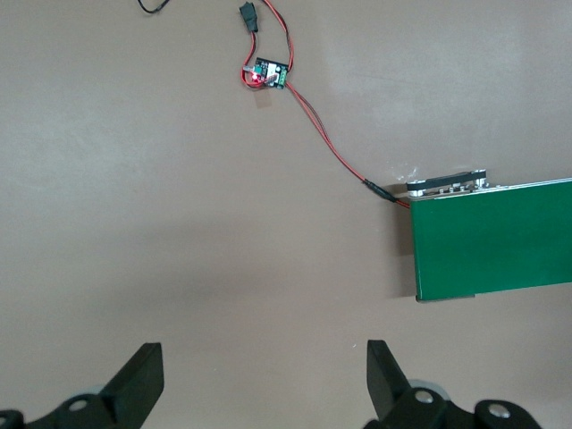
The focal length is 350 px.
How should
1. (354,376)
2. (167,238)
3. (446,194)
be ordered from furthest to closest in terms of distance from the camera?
(354,376), (167,238), (446,194)

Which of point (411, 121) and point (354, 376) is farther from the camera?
point (354, 376)

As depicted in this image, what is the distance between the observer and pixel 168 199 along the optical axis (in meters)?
0.559

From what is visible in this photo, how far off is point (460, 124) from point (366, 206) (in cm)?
18.8

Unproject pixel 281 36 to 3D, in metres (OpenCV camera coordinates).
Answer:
(-0.010, -0.269, 0.508)

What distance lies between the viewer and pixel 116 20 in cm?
51.0

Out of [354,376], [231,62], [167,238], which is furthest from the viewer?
[354,376]

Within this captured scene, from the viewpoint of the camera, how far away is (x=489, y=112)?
1.703ft

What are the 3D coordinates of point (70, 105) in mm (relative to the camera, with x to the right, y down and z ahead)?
(-341, -177, 535)

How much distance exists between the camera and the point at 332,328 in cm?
59.3

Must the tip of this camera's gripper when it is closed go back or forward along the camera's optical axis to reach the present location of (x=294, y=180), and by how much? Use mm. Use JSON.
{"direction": "forward", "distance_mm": 383}

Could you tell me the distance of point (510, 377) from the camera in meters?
0.600

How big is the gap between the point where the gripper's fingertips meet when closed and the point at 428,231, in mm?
388

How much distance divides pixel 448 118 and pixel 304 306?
0.375 m

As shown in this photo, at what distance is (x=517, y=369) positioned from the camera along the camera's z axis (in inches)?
23.51

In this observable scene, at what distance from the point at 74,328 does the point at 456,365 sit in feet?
2.211

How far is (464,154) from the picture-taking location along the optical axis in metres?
0.532

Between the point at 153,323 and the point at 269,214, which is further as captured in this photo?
the point at 153,323

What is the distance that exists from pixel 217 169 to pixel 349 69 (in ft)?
0.823

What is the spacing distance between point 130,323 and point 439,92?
2.068ft

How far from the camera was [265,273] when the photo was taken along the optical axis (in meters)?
0.578

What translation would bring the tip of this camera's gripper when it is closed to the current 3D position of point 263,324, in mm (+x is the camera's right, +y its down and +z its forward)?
(-34, 121, 431)

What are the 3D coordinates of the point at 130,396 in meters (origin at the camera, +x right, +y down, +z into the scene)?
(-0.055, 0.062, 0.119)

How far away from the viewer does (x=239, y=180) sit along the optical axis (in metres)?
0.550

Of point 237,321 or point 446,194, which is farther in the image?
point 237,321

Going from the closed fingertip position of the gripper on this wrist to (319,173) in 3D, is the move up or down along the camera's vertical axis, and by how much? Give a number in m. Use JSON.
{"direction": "up", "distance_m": 0.132}

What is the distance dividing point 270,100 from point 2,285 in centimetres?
55.8
